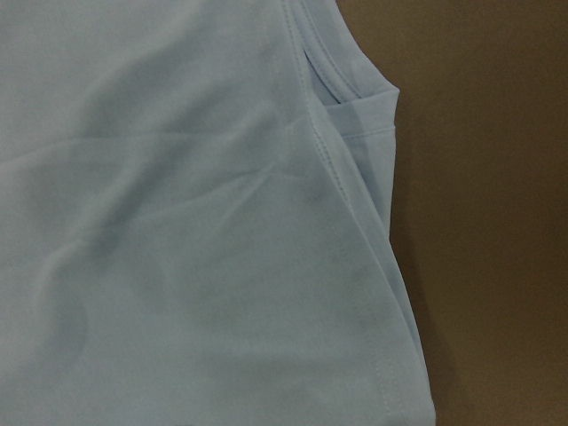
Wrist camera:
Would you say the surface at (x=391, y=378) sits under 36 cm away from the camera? Yes
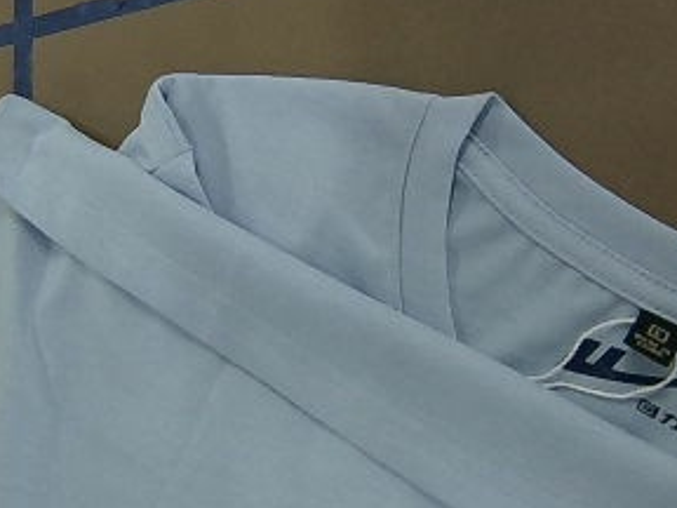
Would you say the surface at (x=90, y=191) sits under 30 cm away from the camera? No
